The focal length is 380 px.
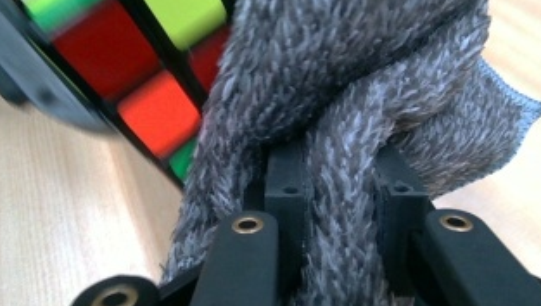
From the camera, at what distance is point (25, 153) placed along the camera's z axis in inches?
9.35

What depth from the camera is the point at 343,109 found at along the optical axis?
8.2 centimetres

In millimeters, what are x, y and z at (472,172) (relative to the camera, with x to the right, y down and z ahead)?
(54, 5, 97)

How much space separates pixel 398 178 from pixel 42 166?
22.2 cm

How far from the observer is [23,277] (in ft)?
0.62

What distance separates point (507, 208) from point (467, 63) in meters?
0.15

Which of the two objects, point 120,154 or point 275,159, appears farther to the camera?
point 120,154

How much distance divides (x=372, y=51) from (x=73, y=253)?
0.589ft

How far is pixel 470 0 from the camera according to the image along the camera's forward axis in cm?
8.3

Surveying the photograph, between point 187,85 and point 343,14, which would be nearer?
point 343,14

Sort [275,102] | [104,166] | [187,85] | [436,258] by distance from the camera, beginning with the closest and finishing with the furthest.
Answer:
[436,258]
[275,102]
[187,85]
[104,166]

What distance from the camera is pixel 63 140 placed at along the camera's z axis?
0.24m

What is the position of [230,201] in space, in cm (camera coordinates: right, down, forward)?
(-0.9, 1.1, 8.5)

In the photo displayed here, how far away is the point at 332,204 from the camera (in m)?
0.07

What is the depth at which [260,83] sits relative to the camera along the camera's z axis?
0.08 metres

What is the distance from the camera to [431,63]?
3.23 inches

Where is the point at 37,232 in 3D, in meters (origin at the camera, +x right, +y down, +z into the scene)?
(-0.119, 0.041, 0.203)

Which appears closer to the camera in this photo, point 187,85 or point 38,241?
point 187,85

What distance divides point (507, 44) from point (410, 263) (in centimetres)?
28.8

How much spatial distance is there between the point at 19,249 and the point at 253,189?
0.555 feet

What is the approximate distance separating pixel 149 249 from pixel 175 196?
0.03 meters

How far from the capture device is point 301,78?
0.261 feet

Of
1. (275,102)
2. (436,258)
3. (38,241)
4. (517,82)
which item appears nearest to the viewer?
(436,258)
